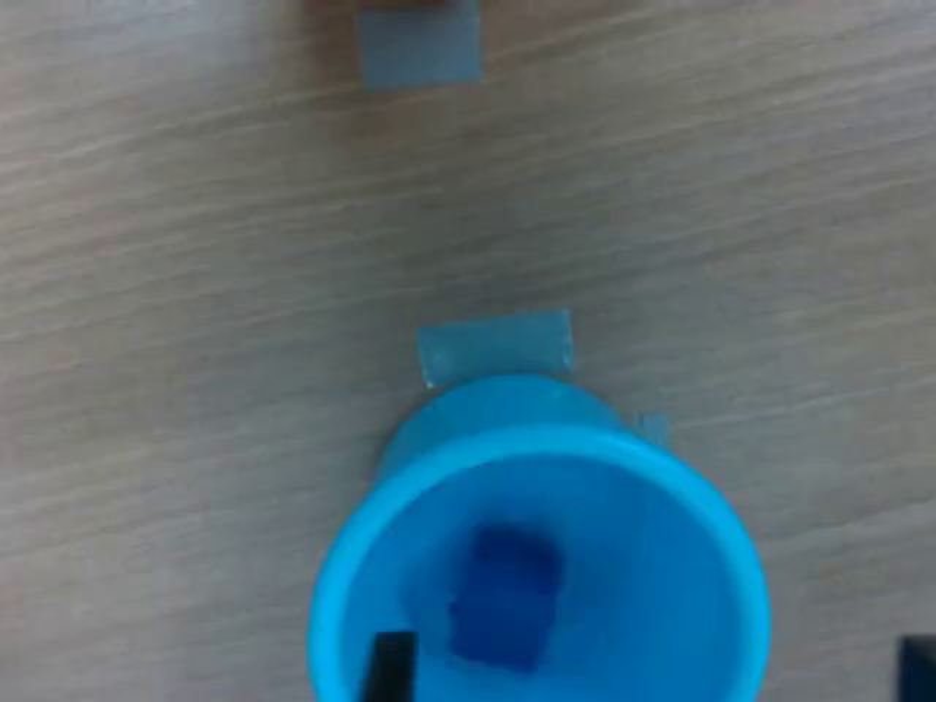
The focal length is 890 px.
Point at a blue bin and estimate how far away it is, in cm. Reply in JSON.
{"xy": [661, 603], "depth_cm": 23.6}
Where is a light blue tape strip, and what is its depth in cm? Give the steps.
Location: (459, 351)
Opposite edges: (421, 357), (572, 339)
Span in the image = √((572 - 421)² + (357 - 339)²) = 152 px
Real span ≈ 4.4 cm
Distance from the camera = focal length · real span / span in the image = 890 · 4.4 / 152 = 25.8 cm
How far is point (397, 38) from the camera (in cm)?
23.4
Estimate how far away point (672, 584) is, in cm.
23.4
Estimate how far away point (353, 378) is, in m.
0.256
